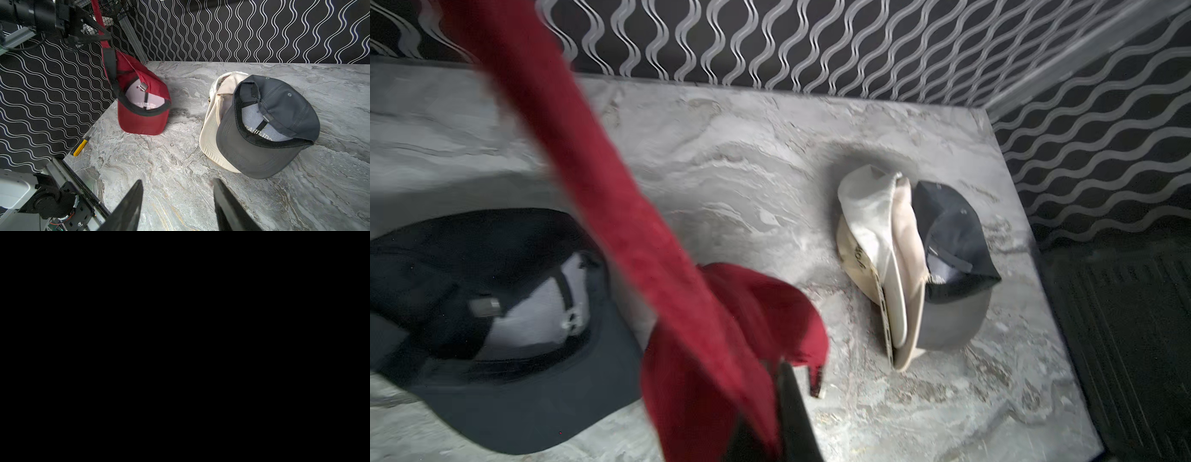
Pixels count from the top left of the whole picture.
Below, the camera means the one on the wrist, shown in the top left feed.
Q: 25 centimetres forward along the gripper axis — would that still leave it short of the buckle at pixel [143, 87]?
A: Yep.
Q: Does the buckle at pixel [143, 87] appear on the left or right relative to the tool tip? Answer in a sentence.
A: With the gripper as reference, the buckle at pixel [143, 87] sits to the left.
